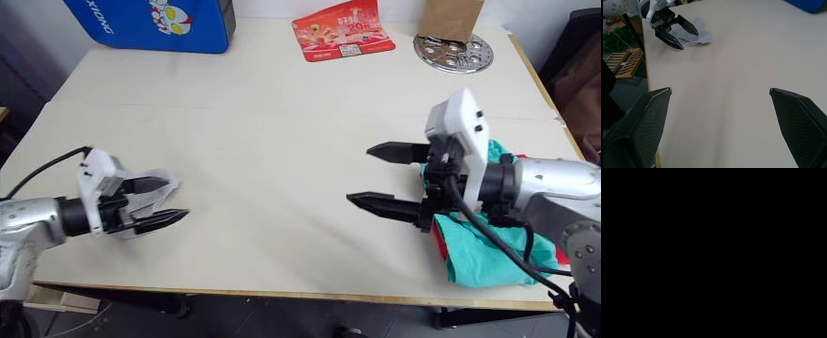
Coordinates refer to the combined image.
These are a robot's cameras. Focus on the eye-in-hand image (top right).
**I'm wondering how far the point at (814, 118) is from the socks at pixel (704, 37). (in centimeters) Roughly is fine. Digits only.**
43

**what is distance of the socks at pixel (704, 37) to the camera
(in centimeters) Roughly is fine. Digits only.**
45

**Tell me the distance from the viewpoint to the point at (652, 130). (in centimeters) Roughly is fine. Digits only.**
7

